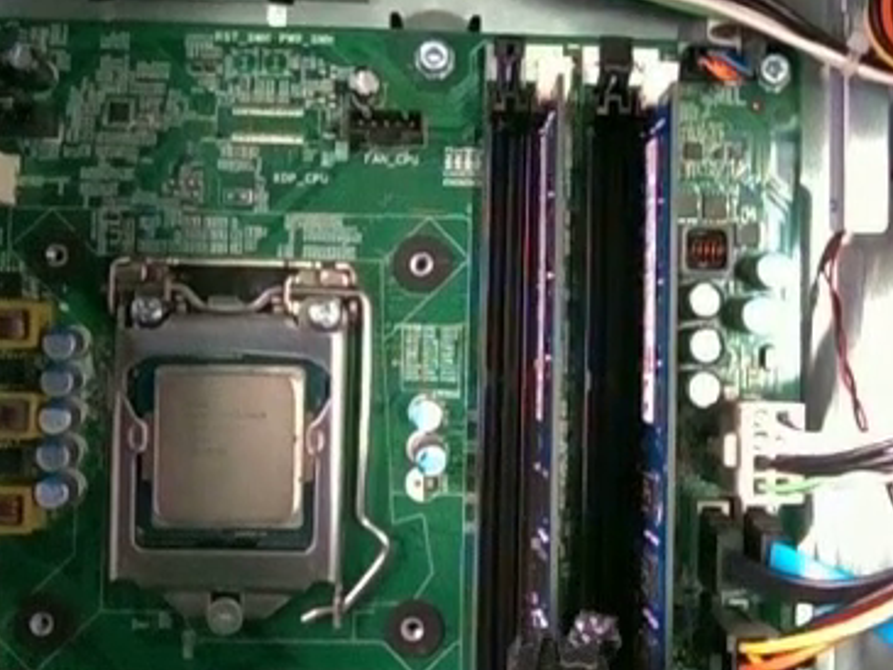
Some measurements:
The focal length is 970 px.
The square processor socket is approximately 3.0 cm in width.
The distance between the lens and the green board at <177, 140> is 20.1 cm.
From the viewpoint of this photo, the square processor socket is 19.3 cm away.
